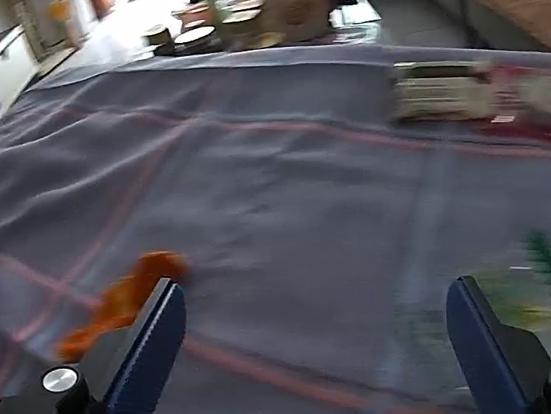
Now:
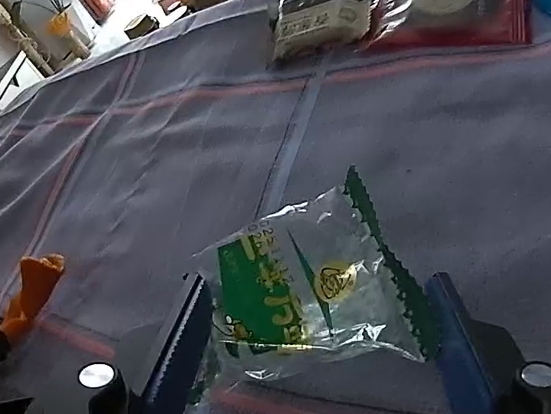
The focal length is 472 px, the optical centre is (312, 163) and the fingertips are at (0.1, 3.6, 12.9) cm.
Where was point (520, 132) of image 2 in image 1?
out of view
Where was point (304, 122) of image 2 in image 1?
[439, 181]
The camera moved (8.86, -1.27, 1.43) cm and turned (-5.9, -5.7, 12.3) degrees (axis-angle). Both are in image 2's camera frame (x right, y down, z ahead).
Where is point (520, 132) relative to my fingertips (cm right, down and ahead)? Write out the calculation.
Same point in image 1: out of view, so can't triangulate
Depth by eye ≈ 15.6 cm
Right of the camera ≈ 7.4 cm
Down from the camera ≈ -1.1 cm
From the fingertips = (right, down, depth) - fingertips = (7.4, -1.1, 15.6) - (0.1, 3.6, 12.9) = (7.3, -4.7, 2.7) cm
Between the fingers? no
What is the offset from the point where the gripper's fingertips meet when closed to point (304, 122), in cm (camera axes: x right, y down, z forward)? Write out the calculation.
Same point in image 1: (439, 181)
Lens distortion: small
Without the rotation = (439, 181) rotated by (5.9, 5.7, -12.3) degrees = (487, 99)
Shift in x = 487 - 304 = 183 px
Pixels from centre = 487 - 312 = 175 px
Depth = (focal length × move right - pixels from centre × move ahead) / shift = (472 × 8.86 - 175 × 1.43) / 183 = (4181.92 - 250.25) / 183 = 3931.67 / 183 = 21.5 cm
Right of the camera = (x - centre x) × depth / focal length = (304 - 312) × 21.5 / 472 = -0.4 cm
Down from the camera = (y - centre y) × depth / focal length = (122 - 163) × 21.5 / 472 = -1.9 cm
From the fingertips = (right, down, depth) - fingertips = (-0.4, -1.9, 21.5) - (0.1, 3.6, 12.9) = (-0.5, -5.5, 8.6) cm
Between the fingers? no
